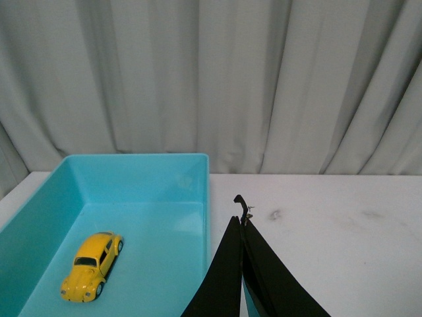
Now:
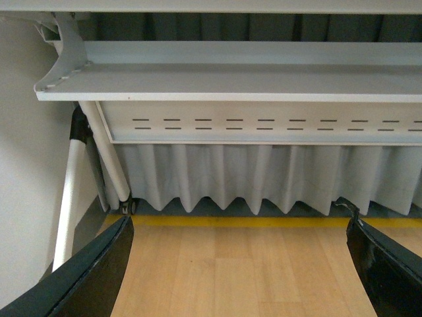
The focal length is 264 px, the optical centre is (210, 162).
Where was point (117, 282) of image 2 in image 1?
on the gripper
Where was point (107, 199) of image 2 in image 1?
hidden
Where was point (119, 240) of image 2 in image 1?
on the gripper
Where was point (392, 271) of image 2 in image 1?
on the gripper
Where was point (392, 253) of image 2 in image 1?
on the gripper
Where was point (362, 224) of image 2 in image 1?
on the gripper
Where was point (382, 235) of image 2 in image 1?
on the gripper
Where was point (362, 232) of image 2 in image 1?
on the gripper
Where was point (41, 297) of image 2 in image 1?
on the gripper
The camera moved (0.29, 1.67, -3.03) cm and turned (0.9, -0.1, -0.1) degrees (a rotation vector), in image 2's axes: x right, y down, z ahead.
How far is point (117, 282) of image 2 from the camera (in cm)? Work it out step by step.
Match in image 1: it moves with the camera, so can't triangulate
Depth by eye ≈ 8.7 cm
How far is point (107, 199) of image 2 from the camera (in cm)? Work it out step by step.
Match in image 1: hidden, so can't triangulate
Depth by eye ≈ 96.6 cm
